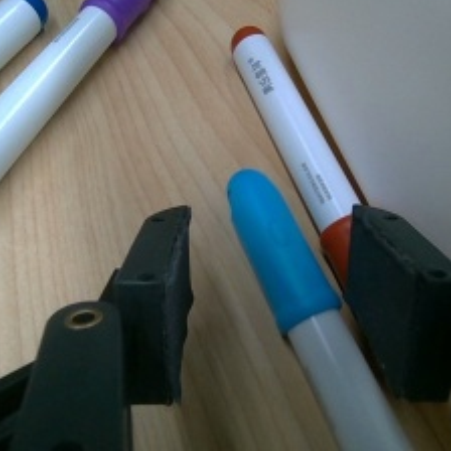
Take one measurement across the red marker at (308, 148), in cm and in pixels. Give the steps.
Actual size ≈ 1.5 cm
Opposite edges: (284, 160), (326, 141)
Apparent size = √((326 - 284)² + (160 - 141)²) = 46 px
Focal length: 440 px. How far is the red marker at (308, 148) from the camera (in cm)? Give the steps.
Depth = focal length · actual size / apparent size = 440 · 1.5 / 46 = 14.3 cm
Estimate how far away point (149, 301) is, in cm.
6.8
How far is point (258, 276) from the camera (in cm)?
11.9
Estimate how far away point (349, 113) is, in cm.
13.2
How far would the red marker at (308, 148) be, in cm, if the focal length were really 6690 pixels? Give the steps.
Depth = focal length · actual size / apparent size = 6690 · 1.5 / 46 = 218.2 cm
